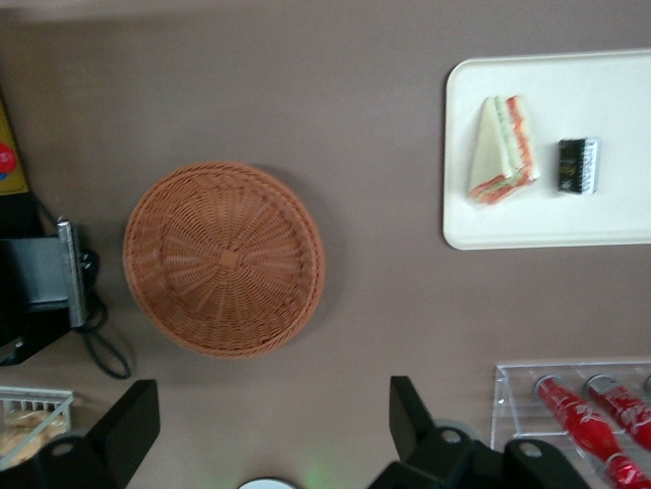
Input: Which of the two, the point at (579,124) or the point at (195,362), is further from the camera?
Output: The point at (195,362)
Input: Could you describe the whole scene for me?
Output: A round woven basket sits on a plain grey-brown surface, with a white tray at the upper right holding a wedge-shaped sandwich and a small black and white item. At the lower right, red bottles lie in a clear container, while a white basket with packaged food is at the lower left. Dark gripper parts reach in from the bottom edge, and some black equipment with a cable and a yellow panel with a red button is on the left.
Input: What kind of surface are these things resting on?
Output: They are on a smooth, plain grey-brown surface.
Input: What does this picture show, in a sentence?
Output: It shows a view from above of a round wicker basket, a white tray with a sandwich and a small black and white item, and some red bottles in a clear container, with dark gripper parts at the bottom.
